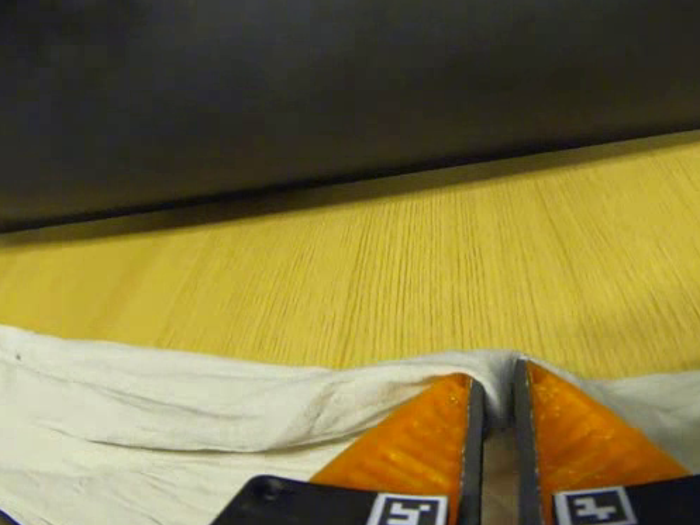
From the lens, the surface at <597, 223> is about 0.224 metres away.
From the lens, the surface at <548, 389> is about 0.122 metres away.
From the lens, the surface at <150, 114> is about 0.270 metres away.
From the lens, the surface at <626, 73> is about 0.214 metres away.
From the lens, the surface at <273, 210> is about 0.326 metres away.
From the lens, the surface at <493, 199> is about 0.267 metres away.
